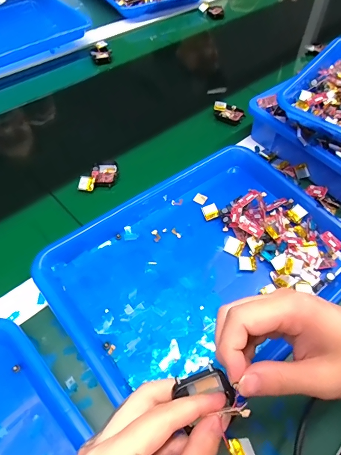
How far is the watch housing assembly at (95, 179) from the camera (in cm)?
46.2
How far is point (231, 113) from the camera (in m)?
0.558
